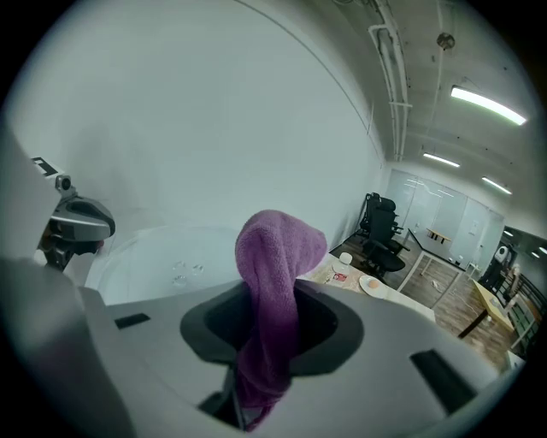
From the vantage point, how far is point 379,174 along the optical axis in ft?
10.241

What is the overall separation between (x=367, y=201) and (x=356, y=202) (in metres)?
0.758

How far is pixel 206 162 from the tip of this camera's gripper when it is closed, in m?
0.538

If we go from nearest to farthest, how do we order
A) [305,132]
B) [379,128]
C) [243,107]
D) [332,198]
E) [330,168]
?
[243,107], [305,132], [330,168], [332,198], [379,128]

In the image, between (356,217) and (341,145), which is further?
(356,217)

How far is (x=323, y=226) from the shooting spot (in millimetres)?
1463

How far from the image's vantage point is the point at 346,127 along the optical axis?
1119 mm

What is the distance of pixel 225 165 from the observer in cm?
53.6

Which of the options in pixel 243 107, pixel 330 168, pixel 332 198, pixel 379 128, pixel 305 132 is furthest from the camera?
pixel 379 128

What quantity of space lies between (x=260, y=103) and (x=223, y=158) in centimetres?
34.4

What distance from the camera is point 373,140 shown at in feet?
6.054

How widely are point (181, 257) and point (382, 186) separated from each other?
207.92 inches

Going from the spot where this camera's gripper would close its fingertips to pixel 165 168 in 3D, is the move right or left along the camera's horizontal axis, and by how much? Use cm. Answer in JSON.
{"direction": "left", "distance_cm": 39.4}

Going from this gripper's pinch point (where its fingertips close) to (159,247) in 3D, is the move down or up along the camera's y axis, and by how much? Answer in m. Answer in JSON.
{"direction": "down", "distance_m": 0.079}

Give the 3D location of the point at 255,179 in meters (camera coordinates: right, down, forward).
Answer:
(-0.093, -0.202, 0.670)

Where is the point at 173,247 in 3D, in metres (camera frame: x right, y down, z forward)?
(-0.443, 0.137, 0.484)

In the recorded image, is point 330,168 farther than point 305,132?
Yes

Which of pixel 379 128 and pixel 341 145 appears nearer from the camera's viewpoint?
pixel 341 145

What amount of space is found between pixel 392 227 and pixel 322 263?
1756mm

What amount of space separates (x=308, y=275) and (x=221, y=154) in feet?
2.137

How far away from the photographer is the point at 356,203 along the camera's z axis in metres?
2.160

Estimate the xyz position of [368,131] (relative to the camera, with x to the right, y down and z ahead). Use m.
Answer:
(1.549, -1.392, 1.580)

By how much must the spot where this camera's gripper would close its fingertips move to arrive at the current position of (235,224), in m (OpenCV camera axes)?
(-0.198, -0.012, 0.574)

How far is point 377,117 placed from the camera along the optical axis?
1.753 meters

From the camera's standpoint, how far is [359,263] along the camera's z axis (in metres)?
1.899

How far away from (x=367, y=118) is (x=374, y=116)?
55.8 centimetres

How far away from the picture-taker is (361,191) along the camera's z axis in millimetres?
2119
